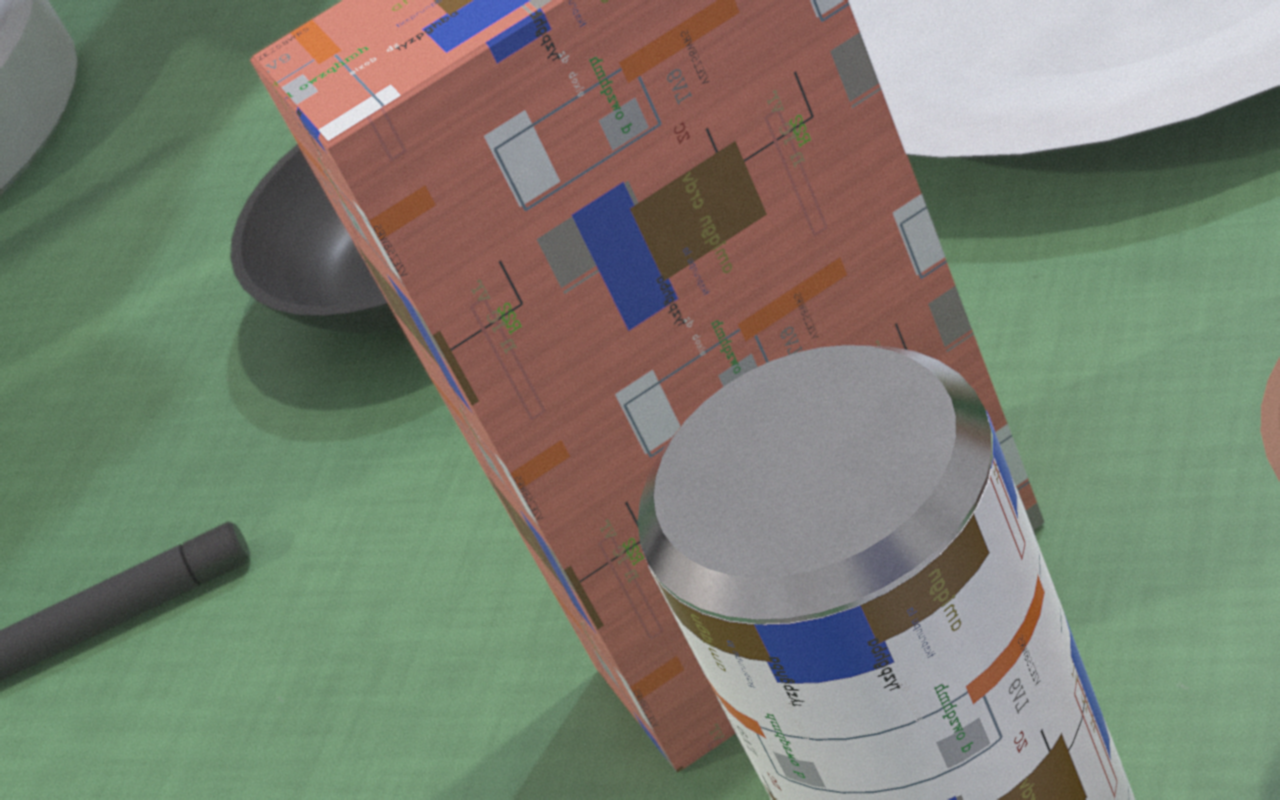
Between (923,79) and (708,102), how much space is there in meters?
0.208

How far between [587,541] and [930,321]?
0.077 meters

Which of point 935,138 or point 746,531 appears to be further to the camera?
point 935,138

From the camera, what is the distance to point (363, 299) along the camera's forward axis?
66.7 centimetres

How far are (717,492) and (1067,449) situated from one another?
7.46 inches

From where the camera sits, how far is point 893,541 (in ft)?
1.164

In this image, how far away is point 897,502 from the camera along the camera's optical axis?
1.177ft

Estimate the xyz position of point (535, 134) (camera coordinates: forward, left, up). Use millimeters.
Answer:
(432, 17, 44)

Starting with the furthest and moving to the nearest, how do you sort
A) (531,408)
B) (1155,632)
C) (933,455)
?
(1155,632), (531,408), (933,455)

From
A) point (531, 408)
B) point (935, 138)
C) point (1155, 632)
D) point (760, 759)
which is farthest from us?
point (935, 138)

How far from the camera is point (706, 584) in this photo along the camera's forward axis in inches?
14.29

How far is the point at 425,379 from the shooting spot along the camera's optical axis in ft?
2.102

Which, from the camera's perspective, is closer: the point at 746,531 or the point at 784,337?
the point at 746,531

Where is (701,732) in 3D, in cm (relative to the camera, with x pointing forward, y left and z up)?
(51.7, -1.2, -6.6)

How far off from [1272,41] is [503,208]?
237 millimetres

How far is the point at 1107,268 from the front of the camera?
58.1 centimetres

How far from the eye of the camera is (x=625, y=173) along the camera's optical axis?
1.457 ft

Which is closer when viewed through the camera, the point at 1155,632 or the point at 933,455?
the point at 933,455

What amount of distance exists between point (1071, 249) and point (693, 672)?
0.484 ft

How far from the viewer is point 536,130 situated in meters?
0.432

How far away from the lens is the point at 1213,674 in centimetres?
49.1

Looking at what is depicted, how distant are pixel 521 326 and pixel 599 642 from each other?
0.080 metres

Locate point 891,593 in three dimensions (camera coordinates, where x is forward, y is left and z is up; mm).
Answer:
(355, -34, -26)
